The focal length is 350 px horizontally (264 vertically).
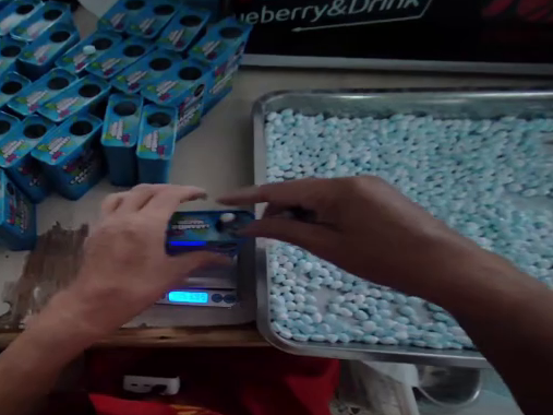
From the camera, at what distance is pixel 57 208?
14.50 inches

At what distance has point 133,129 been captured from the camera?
0.344m

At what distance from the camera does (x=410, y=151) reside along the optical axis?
0.531 meters

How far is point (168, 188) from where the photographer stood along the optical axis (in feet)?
0.858

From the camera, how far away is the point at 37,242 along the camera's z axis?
33.8 cm

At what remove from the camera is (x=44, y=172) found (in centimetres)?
33.9

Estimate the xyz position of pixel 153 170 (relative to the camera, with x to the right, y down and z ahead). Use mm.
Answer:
(-116, -53, 352)

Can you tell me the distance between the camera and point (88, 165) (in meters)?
0.352

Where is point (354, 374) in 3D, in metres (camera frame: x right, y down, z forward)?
(0.214, 0.580, 0.989)

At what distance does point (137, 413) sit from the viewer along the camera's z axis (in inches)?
9.73

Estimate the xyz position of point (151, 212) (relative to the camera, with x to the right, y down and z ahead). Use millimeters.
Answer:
(-79, 1, 232)

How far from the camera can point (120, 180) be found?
0.394 m
